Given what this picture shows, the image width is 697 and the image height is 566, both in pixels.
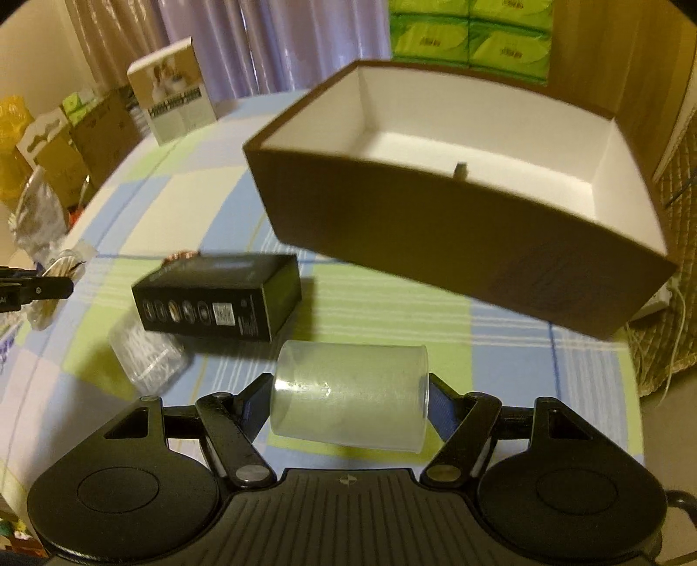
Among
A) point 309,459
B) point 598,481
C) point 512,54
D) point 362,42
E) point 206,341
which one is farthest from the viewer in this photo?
point 362,42

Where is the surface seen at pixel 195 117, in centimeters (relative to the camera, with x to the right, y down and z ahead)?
(-29.9, -36.5, 52.1)

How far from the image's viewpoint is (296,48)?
1113 mm

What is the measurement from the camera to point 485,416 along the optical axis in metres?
0.081

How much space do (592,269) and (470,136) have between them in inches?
11.01

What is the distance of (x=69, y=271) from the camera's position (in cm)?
20.4

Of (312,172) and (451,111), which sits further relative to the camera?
(451,111)

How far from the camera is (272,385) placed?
0.131 metres

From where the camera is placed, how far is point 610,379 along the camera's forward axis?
0.686 feet

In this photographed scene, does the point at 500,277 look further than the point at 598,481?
Yes

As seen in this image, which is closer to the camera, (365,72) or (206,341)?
(206,341)

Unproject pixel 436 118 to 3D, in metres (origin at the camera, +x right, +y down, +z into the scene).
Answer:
(0.119, -0.245, 0.375)

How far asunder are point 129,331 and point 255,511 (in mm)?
292

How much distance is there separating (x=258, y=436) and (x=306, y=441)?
0.038 meters

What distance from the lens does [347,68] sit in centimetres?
33.4

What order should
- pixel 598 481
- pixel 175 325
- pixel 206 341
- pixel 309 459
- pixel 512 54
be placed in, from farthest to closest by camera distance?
1. pixel 512 54
2. pixel 206 341
3. pixel 175 325
4. pixel 309 459
5. pixel 598 481

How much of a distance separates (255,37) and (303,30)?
209mm

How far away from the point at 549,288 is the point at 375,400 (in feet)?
0.584

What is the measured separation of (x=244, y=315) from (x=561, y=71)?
27.74 inches

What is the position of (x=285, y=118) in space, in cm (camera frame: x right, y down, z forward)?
(-5.8, -17.2, 26.8)

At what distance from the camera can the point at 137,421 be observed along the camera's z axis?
73mm

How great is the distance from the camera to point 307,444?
0.729ft

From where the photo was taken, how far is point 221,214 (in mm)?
379
